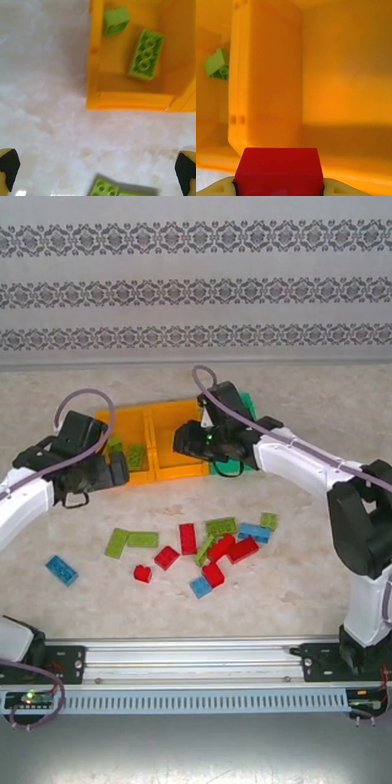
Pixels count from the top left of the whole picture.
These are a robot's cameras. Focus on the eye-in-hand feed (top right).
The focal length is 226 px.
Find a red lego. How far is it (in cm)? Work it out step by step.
Pixel: (278, 193)
Edges: (236, 194), (322, 194)
Size in the image = 322 - 236 = 86 px
True size ~ 3.0 cm
Depth = focal length * true size / size in the image = 226 * 3.0 / 86 = 7.9 cm
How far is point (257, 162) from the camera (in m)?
0.083
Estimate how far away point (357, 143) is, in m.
0.188
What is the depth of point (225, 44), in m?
0.286
